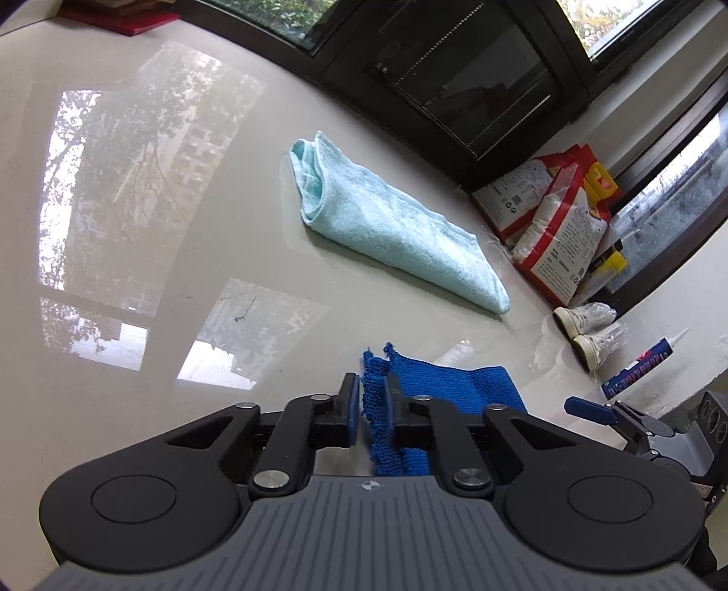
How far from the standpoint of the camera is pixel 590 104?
0.846 m

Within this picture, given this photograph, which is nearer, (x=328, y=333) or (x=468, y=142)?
(x=328, y=333)

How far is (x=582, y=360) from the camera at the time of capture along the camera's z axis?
719 millimetres

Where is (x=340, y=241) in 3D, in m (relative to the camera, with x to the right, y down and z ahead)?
(-0.026, -0.045, 0.260)

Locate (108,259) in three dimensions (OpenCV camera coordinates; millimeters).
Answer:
(-120, -18, 120)

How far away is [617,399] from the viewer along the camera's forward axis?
0.716m

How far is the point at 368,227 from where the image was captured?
0.895 feet

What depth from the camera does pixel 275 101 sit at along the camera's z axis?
1.366ft

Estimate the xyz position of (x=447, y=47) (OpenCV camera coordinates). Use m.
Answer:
(0.189, -0.647, 0.688)

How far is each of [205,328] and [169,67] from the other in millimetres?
352

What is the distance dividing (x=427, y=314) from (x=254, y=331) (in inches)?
6.87

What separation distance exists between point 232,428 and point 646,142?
1.368 metres

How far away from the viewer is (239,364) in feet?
0.465

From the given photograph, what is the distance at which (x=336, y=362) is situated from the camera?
18.5 cm

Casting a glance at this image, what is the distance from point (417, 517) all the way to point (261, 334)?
12.9 cm

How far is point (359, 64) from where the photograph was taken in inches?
26.21

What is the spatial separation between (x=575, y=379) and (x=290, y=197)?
599 millimetres

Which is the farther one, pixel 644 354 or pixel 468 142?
pixel 468 142

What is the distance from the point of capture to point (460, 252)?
1.387 ft

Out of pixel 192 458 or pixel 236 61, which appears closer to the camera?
pixel 192 458

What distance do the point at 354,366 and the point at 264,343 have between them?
2.21 inches

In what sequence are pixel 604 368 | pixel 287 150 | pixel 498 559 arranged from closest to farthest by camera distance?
pixel 498 559 < pixel 287 150 < pixel 604 368

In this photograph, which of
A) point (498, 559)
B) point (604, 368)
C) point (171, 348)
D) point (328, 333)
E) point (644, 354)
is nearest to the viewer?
point (498, 559)
